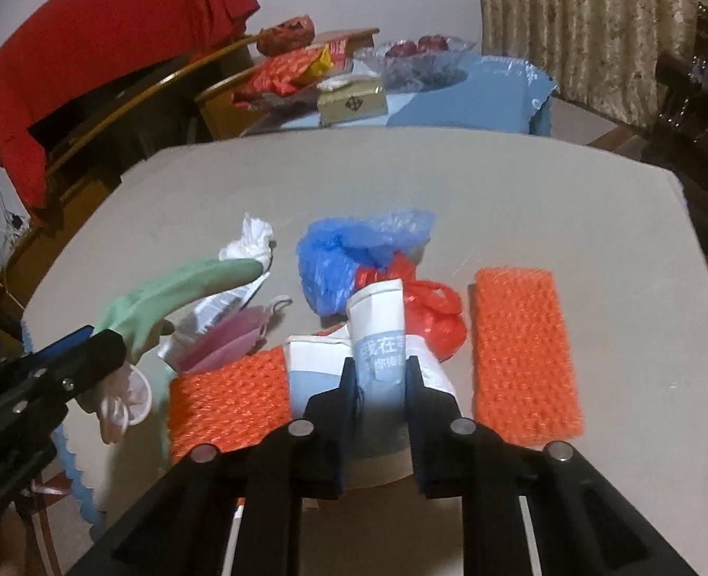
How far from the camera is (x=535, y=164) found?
0.33 m

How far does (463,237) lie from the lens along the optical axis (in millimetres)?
282

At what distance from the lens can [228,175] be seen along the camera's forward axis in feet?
1.65

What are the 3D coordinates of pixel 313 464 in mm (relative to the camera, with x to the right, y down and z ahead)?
(-11, 43, 70)

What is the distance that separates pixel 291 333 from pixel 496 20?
100.38 inches

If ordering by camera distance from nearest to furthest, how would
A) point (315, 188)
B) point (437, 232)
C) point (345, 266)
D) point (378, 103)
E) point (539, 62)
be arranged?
point (345, 266) → point (437, 232) → point (315, 188) → point (378, 103) → point (539, 62)

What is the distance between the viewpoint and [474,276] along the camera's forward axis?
0.756 ft

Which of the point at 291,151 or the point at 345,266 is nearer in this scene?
the point at 345,266

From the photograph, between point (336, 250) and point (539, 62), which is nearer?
point (336, 250)

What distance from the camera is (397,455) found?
10.9 centimetres

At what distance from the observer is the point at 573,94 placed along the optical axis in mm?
1448

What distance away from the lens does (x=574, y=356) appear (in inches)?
7.33

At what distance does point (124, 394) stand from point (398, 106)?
0.59m

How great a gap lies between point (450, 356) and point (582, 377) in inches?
3.86

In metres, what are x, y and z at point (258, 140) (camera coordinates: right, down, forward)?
(-0.194, -0.287, 0.571)

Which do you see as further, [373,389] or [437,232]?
[437,232]

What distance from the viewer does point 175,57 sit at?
867mm

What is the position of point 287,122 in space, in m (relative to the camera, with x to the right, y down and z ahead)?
(-0.140, -0.332, 0.582)

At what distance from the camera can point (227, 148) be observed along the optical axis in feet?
1.95

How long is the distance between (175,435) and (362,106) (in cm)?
52.7

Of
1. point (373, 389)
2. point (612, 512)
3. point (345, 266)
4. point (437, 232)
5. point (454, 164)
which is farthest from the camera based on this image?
point (454, 164)

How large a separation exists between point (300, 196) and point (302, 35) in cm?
111.4

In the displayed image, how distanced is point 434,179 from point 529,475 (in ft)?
1.11
